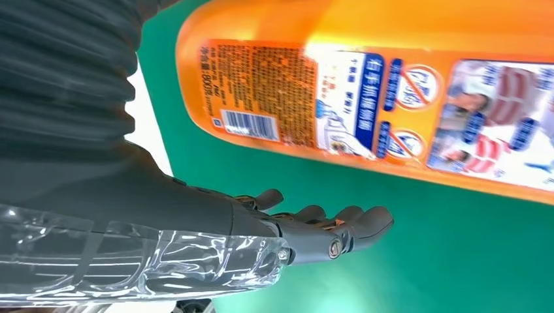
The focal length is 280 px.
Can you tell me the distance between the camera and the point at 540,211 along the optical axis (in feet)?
0.528

